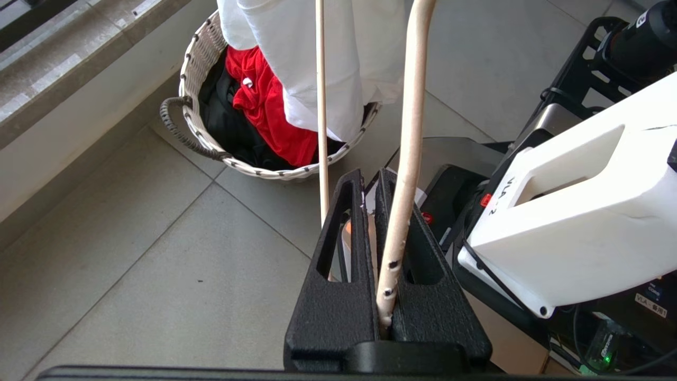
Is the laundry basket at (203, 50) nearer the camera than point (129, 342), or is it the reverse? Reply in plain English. The closer one is the laundry basket at (203, 50).
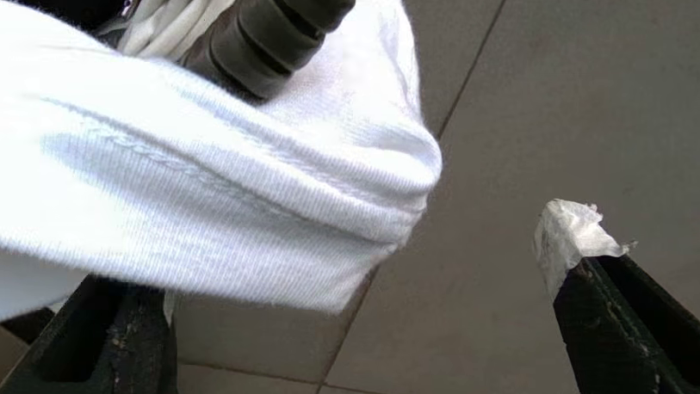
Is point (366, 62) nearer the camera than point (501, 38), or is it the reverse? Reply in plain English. The closer one is point (366, 62).
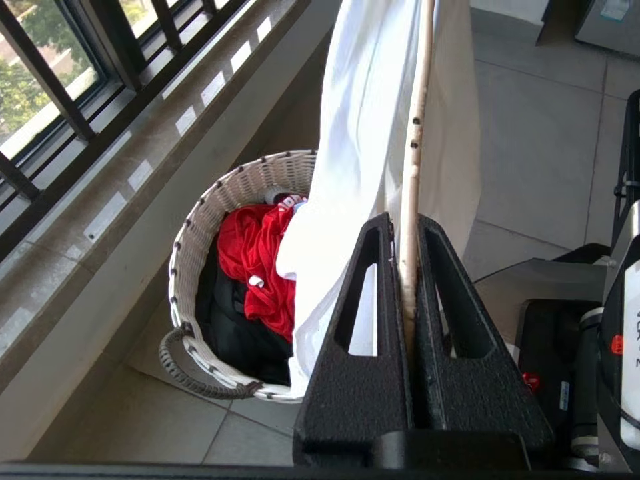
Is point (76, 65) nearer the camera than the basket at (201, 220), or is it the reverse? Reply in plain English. The closer one is the basket at (201, 220).
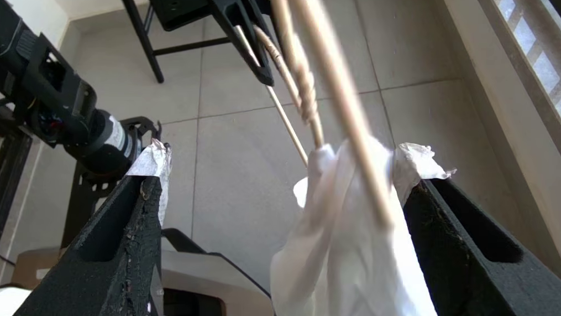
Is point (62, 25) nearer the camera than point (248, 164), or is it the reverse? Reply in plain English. The closer one is point (248, 164).
